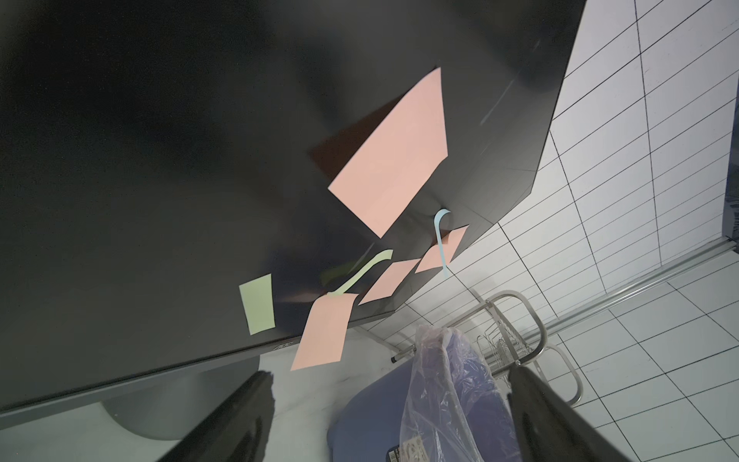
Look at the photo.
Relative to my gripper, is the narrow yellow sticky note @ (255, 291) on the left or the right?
left

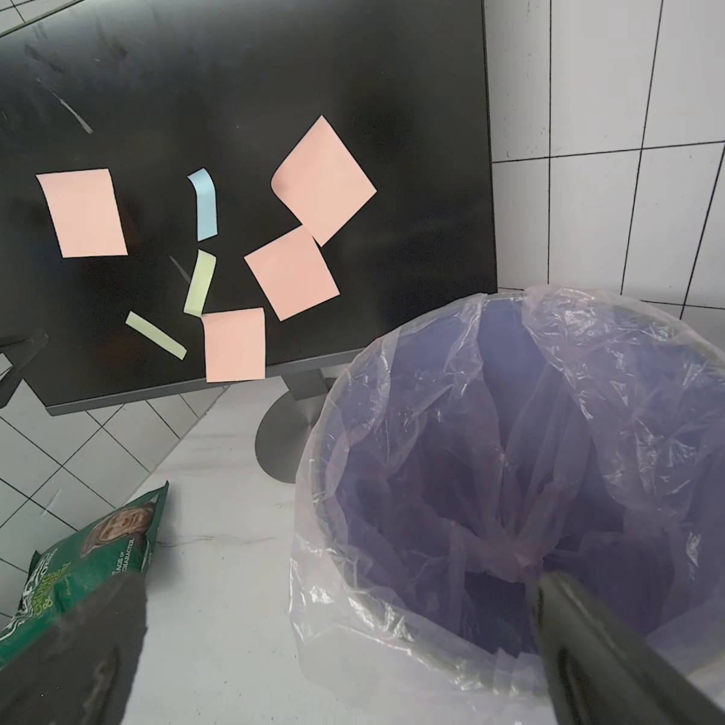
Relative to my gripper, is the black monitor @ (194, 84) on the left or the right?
left

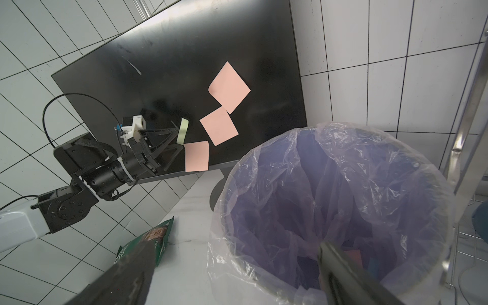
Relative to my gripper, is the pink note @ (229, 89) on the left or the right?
left

